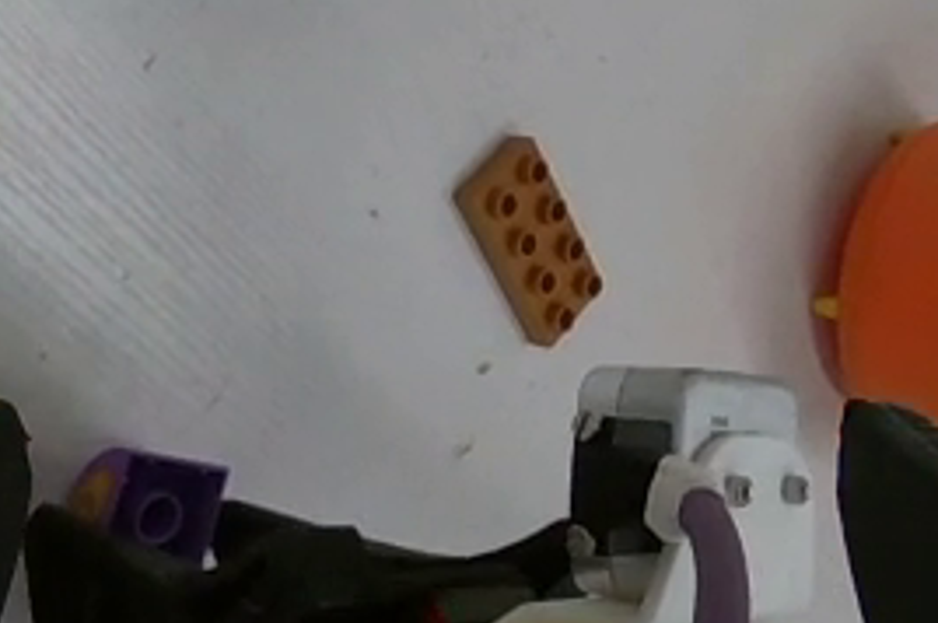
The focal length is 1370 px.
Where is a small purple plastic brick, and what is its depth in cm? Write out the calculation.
Position in the image: (141, 498)
Edges: (76, 485), (216, 516)
Size in pixels = sqrt((216 - 76)**2 + (516 - 485)**2) = 143 px
Actual size ~ 3.6 cm
Depth = focal length * actual size / size in pixels = 1370 * 3.6 / 143 = 34.5 cm
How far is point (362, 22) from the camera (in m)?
0.384
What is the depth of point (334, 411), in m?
0.398
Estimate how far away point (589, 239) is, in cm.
46.5
